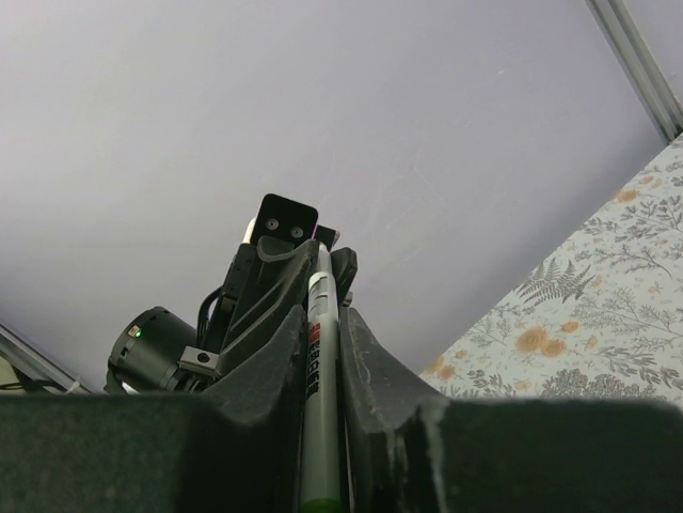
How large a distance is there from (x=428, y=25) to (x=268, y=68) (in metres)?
0.251

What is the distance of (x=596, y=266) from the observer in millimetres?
678

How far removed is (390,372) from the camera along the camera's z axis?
0.092 m

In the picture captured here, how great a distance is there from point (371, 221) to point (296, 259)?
55.3 centimetres

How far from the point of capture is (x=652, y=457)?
32 millimetres

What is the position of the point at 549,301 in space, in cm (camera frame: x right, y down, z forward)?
(30.6, 6.7, 68.8)

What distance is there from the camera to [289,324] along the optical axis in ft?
0.415

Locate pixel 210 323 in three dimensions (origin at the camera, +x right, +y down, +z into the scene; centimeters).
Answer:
(-7.4, 3.8, 25.8)

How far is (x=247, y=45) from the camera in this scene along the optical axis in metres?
0.652

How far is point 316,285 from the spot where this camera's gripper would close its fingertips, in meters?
0.020

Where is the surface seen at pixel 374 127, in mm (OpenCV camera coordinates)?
(49, -198, 715)

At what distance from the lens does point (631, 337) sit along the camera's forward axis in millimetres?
550

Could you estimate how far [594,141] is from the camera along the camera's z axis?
80.1cm

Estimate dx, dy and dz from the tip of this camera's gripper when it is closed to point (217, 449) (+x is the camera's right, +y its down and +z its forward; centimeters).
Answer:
(-0.6, -0.2, -10.8)

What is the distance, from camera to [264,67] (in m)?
0.663

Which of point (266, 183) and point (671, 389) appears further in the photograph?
point (266, 183)

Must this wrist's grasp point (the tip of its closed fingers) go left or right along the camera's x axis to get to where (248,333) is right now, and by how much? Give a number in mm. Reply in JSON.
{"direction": "left", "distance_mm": 35}

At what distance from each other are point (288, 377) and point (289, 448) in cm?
1.5

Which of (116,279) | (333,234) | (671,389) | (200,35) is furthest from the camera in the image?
(116,279)

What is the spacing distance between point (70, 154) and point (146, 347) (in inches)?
18.40

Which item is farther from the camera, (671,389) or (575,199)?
(575,199)

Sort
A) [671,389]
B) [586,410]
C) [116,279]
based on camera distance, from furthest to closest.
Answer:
[116,279]
[671,389]
[586,410]

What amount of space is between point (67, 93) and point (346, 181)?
0.410 m

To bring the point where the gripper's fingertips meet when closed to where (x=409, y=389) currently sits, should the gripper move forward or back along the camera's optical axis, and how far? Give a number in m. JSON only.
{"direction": "back", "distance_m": 0.066}

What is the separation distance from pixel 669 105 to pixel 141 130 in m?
0.854

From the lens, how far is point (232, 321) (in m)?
0.237

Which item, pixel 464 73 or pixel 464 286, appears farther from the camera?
pixel 464 286
